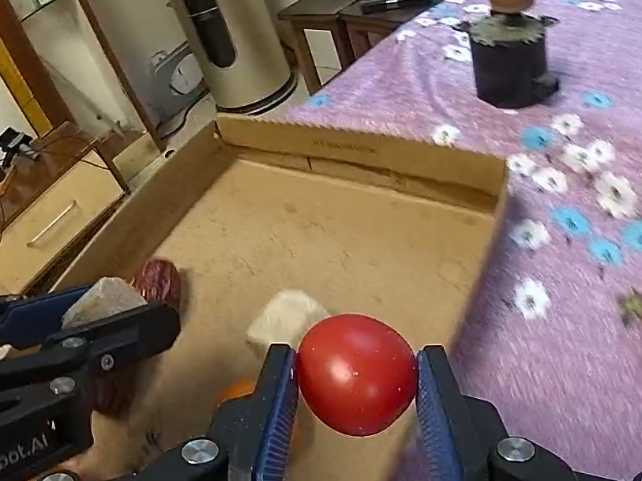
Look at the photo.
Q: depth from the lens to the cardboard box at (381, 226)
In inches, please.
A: Around 10.7 in.
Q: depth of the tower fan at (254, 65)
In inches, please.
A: Around 74.3 in.
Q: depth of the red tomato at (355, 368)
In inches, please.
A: Around 4.3 in.
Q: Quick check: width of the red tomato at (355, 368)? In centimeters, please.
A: It measures about 3.1 cm.
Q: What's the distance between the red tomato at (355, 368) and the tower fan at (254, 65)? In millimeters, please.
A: Somewhere around 1958 mm.
